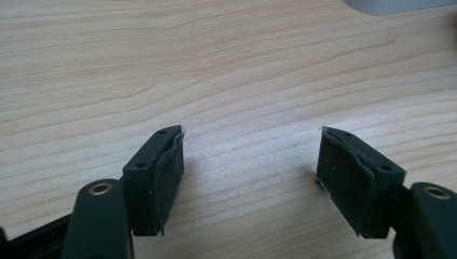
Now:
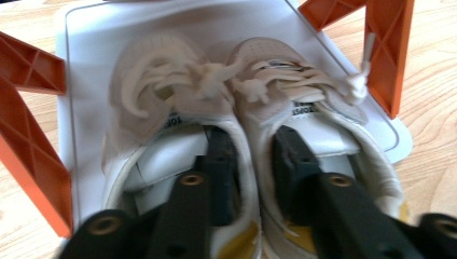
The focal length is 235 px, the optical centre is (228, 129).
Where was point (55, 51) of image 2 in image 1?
out of view
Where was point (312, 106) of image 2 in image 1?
out of view
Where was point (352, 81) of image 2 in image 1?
out of view
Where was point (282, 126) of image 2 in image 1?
moved
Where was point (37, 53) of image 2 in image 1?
out of view
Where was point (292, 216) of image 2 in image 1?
on the gripper
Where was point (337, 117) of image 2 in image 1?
out of view
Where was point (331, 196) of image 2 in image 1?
on the gripper
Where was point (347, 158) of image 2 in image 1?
out of view
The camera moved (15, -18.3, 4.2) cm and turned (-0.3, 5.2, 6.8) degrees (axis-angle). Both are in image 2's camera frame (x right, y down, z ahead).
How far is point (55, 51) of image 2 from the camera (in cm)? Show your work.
Same point in image 1: out of view, so can't triangulate
Estimated depth: about 22.0 cm
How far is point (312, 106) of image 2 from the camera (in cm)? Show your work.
Same point in image 1: out of view, so can't triangulate
Estimated depth: about 11.3 cm
